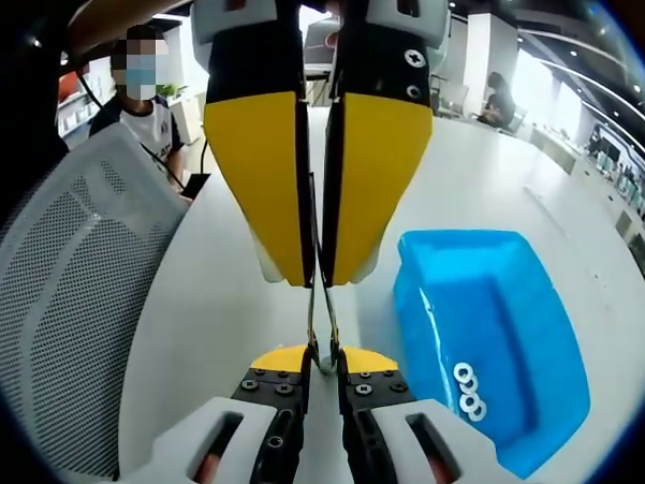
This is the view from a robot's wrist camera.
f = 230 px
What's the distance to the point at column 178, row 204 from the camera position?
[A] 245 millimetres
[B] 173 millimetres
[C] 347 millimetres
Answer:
A
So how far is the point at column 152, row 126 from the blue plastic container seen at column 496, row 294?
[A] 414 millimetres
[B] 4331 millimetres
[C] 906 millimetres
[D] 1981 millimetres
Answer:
C
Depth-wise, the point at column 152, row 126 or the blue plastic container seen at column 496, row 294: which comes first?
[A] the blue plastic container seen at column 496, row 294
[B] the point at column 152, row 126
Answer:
A
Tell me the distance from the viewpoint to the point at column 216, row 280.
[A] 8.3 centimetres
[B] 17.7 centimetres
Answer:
B
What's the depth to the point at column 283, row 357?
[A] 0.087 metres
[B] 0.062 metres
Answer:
A
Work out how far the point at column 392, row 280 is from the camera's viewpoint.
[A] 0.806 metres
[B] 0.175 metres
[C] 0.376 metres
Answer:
B
